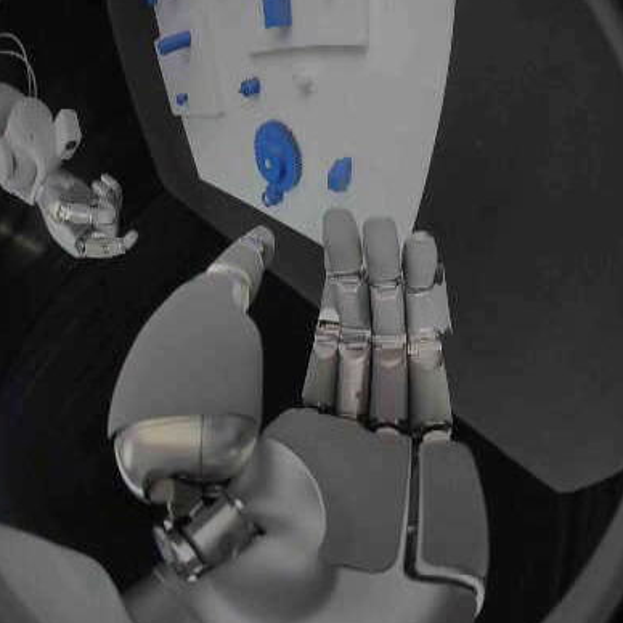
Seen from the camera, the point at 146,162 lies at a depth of 83.2 centimeters.
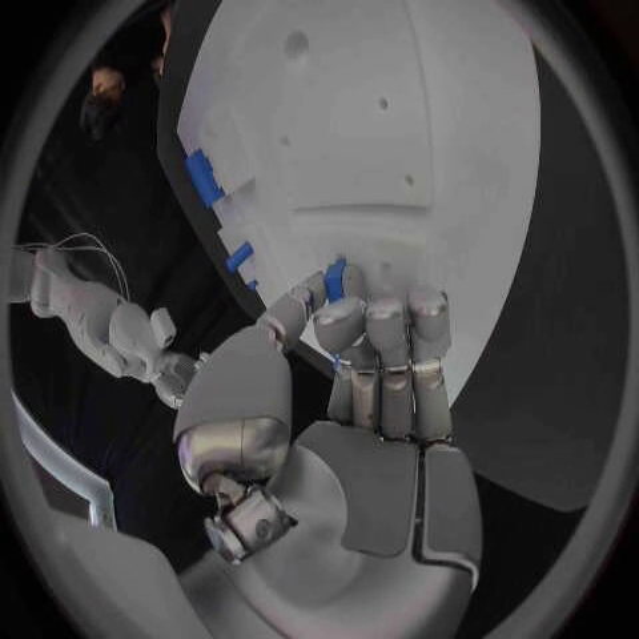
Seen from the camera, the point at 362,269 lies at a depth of 12.8 centimeters.
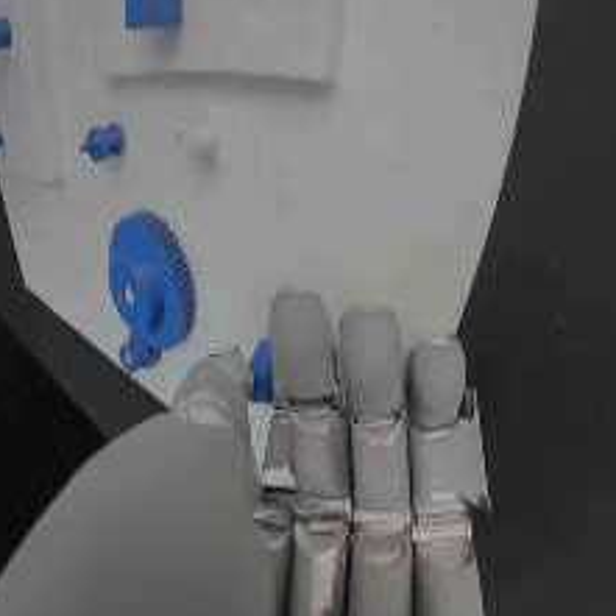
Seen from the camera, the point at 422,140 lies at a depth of 10.7 centimeters.
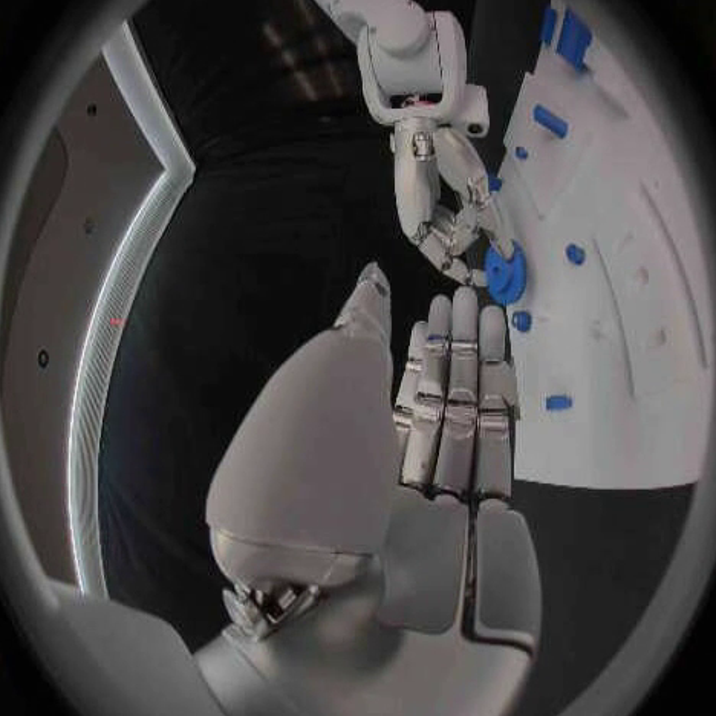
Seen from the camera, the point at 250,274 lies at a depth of 76.5 centimeters.
